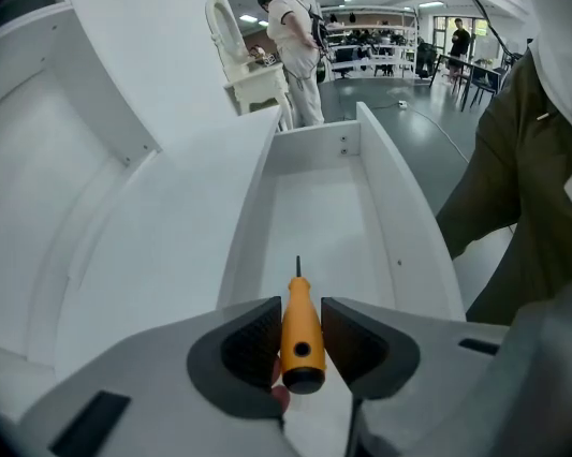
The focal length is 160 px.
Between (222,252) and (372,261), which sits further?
(372,261)

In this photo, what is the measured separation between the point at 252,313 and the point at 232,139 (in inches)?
10.48

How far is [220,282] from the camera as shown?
112 mm

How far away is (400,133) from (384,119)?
0.38 meters

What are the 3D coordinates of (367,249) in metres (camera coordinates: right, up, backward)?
(0.118, -0.032, -0.219)

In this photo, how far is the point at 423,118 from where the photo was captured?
1.43 metres

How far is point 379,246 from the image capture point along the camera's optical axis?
21.6 cm

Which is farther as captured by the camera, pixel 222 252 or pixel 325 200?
pixel 325 200

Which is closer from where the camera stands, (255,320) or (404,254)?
(255,320)

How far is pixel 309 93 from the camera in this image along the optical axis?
4.236ft

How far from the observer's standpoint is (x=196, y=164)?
9.15 inches

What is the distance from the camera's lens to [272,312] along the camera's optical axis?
0.286ft

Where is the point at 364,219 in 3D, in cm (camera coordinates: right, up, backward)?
(12.7, 1.4, -24.5)

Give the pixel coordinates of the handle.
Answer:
[298, 318]

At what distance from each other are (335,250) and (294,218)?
0.09 meters

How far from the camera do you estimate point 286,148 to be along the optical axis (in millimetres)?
331

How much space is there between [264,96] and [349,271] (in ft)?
4.64

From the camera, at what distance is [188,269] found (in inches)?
4.96
